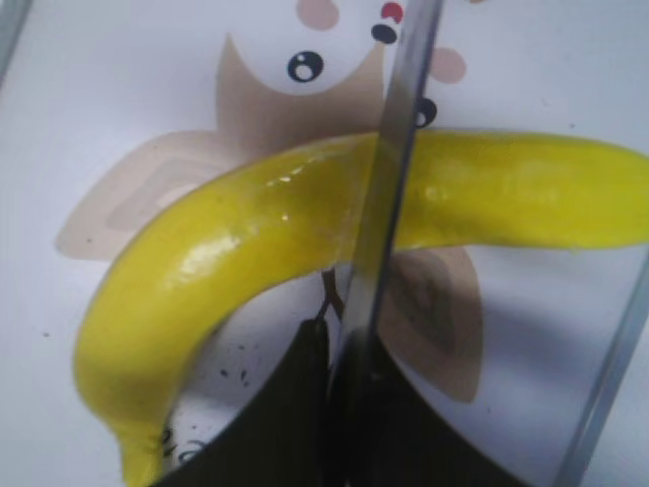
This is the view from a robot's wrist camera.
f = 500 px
Q: Find the real distance, not the image one, between the surface at (582, 315) and the surface at (626, 136).
A: Just about 5.9 centimetres.
Q: Find the real distance, not the image one, between the surface at (499, 276) and the surface at (500, 76).
A: Just about 6.3 centimetres.
Q: Find the real distance, not the image one, between the surface at (69, 278) and the surface at (630, 218).
A: Just about 16.4 centimetres.
Q: Which is nearer to the camera, would you say: the surface at (499, 276) or the surface at (630, 218)?
A: The nearer one is the surface at (630, 218).
Q: Looking at this photo, what's the depth of the surface at (327, 282)?
A: Maybe 15.7 centimetres.
Q: What is the distance between the camera and the surface at (69, 278)?
A: Its depth is about 15.6 centimetres.
